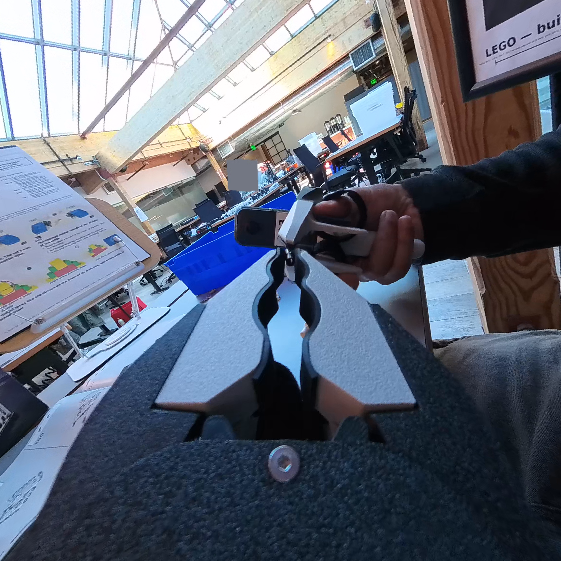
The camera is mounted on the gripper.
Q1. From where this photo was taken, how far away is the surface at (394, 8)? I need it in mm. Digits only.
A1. 4942

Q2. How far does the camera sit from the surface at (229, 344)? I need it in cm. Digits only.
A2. 8.0

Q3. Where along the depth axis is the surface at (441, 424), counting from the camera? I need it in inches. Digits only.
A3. 2.3

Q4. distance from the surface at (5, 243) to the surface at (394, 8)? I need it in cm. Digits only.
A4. 728.8

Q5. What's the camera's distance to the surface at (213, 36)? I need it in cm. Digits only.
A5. 463.9

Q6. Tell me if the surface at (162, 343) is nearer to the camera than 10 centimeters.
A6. Yes

